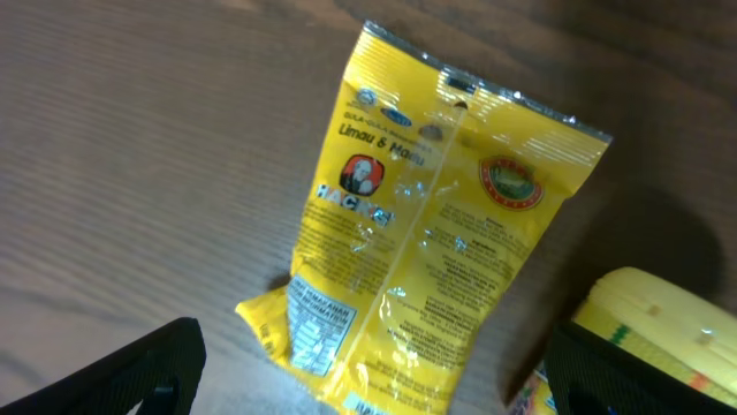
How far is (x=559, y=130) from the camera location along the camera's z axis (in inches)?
5.93

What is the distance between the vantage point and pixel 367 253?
0.144m

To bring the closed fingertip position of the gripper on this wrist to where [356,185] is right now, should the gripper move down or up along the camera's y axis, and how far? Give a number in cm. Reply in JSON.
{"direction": "up", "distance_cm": 4.3}

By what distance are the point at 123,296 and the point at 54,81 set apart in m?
0.132

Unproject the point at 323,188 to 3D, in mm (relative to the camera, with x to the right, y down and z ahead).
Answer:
(-20, -8, 155)

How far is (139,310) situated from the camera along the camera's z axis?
8.27 inches

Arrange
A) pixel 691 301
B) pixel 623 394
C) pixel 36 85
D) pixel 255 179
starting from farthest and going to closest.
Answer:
pixel 36 85, pixel 255 179, pixel 691 301, pixel 623 394

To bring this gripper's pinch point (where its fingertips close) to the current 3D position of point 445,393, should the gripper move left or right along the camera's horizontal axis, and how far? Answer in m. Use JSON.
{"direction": "right", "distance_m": 0.030}

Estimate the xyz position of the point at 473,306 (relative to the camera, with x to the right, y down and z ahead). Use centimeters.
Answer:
(3.9, 3.8, 14.3)

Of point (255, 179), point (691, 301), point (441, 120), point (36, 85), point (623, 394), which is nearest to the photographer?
point (623, 394)

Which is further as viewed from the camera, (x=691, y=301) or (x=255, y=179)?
(x=255, y=179)

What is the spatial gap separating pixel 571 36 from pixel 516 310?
0.127 metres

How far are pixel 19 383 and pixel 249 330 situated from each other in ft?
0.525

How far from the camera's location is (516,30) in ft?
0.559

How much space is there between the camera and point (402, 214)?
14.5 centimetres

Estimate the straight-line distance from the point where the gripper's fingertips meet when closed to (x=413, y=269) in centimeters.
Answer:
5.1

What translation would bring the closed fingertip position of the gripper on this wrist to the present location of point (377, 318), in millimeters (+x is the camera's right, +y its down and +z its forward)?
(3, 8, 47)

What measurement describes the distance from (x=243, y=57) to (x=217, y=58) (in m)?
0.015

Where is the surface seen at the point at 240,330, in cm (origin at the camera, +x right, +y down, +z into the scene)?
(-7.1, 6.5, 19.9)

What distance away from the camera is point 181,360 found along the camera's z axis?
0.286 feet

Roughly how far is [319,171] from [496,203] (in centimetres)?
7.4

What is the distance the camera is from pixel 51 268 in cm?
22.1

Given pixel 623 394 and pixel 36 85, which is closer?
pixel 623 394

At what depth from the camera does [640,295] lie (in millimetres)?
125

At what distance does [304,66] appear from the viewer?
18.8 centimetres

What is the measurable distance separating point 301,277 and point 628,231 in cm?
14.4

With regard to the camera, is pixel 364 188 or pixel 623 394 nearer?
pixel 623 394
